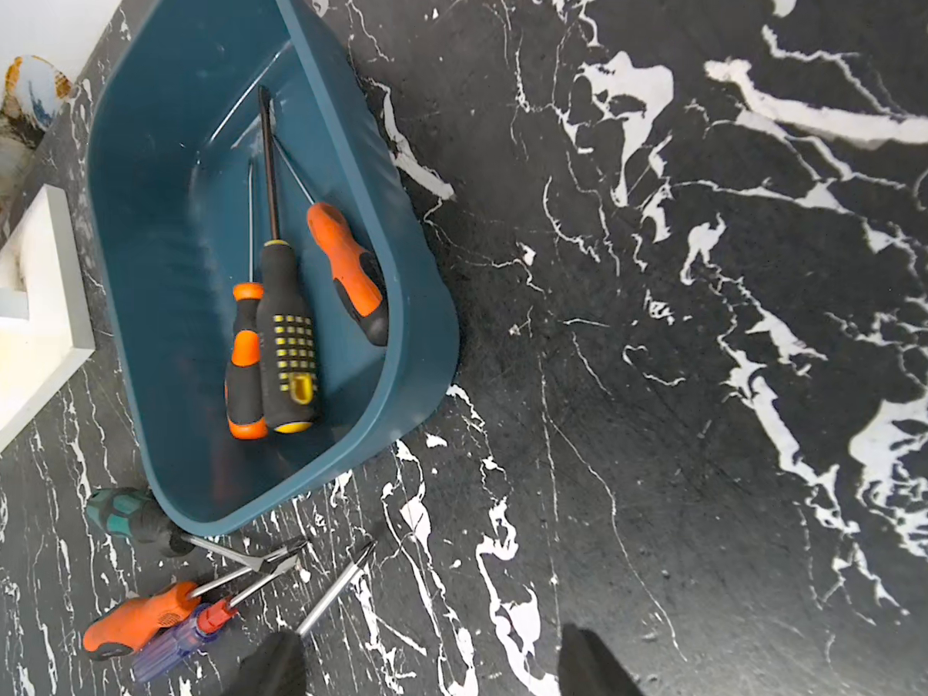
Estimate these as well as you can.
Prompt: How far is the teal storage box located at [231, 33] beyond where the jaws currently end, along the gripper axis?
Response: 0.272m

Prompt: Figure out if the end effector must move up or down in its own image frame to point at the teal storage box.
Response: up

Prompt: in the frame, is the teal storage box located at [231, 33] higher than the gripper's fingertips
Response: yes

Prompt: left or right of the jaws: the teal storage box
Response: left

